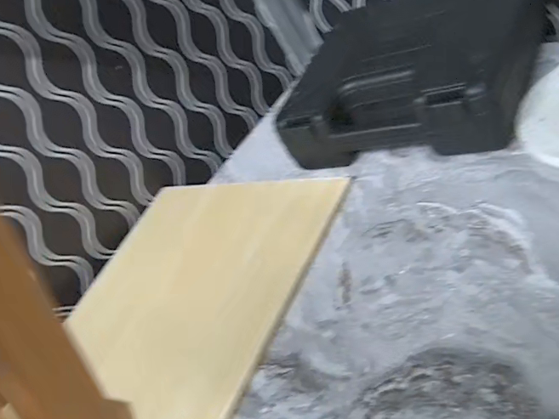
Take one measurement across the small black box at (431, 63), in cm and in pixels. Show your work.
Actual span ≈ 22.9 cm
Opposite edges: (300, 77), (535, 53)
Apparent span = √((535 − 300)² + (77 − 53)²) = 236 px
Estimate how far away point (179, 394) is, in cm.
47.7
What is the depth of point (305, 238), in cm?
52.9
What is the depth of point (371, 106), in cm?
52.4
